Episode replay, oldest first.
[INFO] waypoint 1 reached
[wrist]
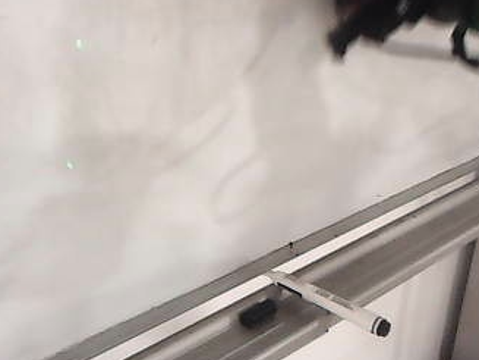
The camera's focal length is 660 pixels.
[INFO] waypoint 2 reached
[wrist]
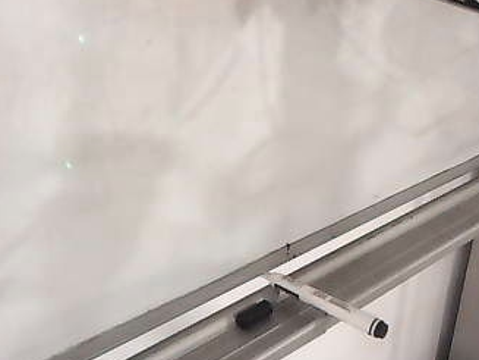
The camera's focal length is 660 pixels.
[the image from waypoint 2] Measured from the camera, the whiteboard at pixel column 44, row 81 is 38.5 cm away.
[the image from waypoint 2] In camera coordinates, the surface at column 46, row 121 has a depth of 39.6 cm.
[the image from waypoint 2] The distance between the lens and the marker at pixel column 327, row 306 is 57.2 cm.
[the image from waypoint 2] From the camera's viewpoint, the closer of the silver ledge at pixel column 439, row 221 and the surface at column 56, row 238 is the surface at column 56, row 238.
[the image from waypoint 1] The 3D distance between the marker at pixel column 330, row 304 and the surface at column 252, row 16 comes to 25.2 cm.
